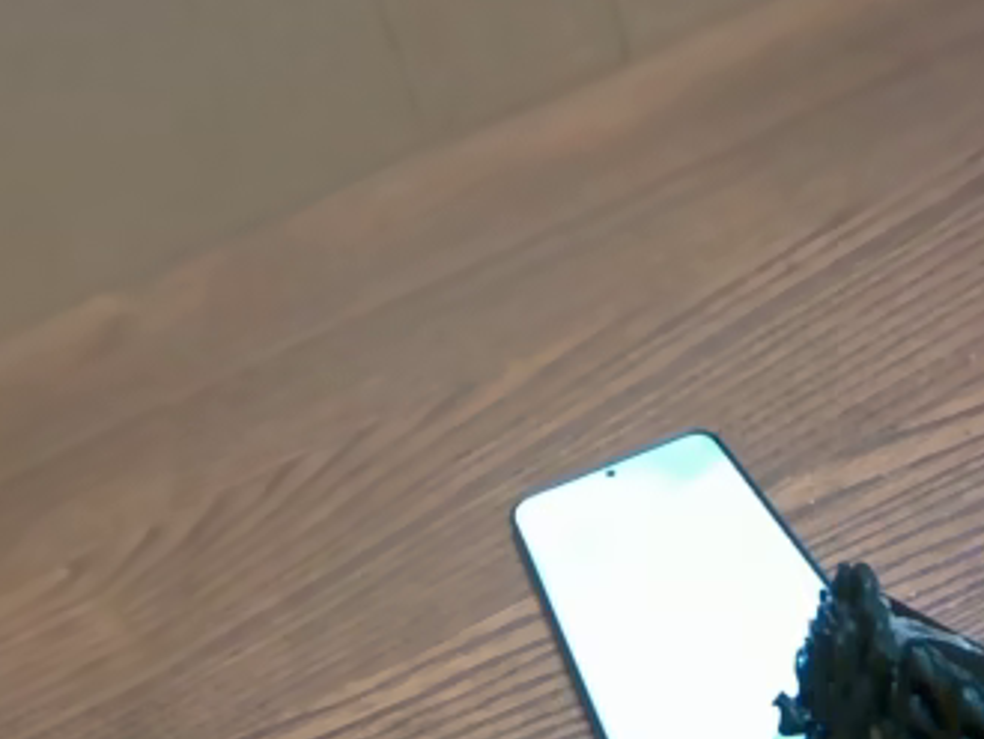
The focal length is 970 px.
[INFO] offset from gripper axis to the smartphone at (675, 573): right 96 mm, down 135 mm
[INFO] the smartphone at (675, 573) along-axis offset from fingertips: 156 mm
